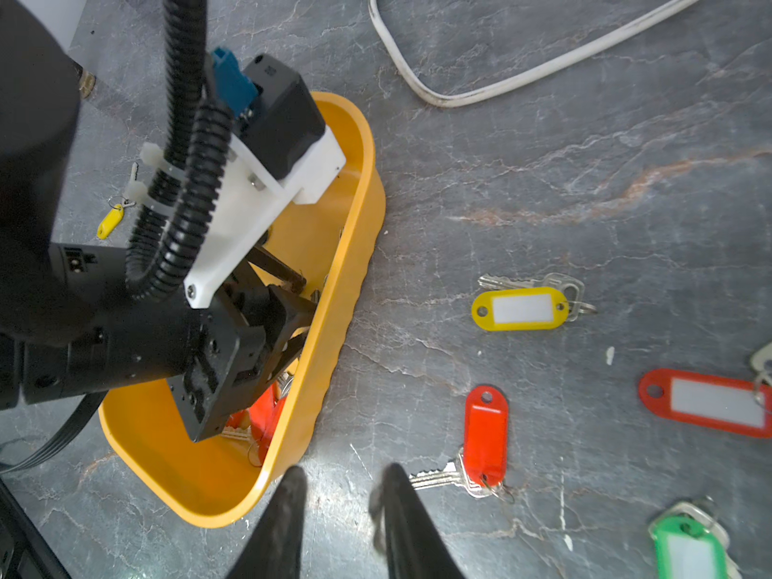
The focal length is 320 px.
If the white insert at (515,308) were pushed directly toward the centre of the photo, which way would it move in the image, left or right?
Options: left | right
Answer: left
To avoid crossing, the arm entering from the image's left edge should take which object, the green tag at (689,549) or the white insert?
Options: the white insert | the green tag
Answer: the white insert
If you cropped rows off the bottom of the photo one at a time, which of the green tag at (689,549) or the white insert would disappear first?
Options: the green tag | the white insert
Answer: the green tag
